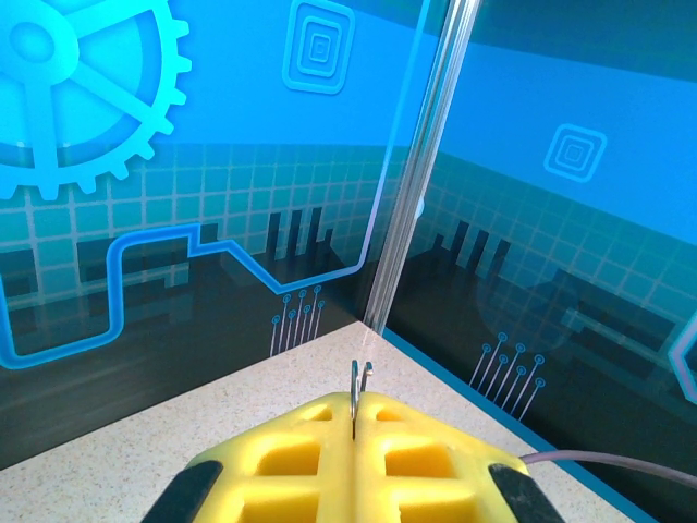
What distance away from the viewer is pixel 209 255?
59.9 centimetres

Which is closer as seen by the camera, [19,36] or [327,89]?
[19,36]

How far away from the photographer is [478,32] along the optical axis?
0.701 metres

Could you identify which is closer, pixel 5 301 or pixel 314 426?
pixel 314 426

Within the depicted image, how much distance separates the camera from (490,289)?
30.86 inches

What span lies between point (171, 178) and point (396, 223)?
48.1cm

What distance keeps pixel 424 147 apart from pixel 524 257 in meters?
0.271

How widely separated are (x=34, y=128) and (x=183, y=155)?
14.9 cm

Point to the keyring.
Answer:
[361, 385]

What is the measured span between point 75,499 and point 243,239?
383 mm

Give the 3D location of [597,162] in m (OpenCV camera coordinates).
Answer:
(0.368, -0.145, 0.621)

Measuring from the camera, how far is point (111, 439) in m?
0.580

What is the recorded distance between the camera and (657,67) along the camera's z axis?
0.550m

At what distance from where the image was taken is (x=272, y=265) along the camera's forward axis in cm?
69.7

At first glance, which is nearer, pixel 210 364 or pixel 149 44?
pixel 149 44

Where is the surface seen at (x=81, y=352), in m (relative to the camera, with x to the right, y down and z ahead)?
(-0.335, 0.115, 0.526)

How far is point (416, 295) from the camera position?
0.907 meters

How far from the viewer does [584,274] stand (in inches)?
26.20
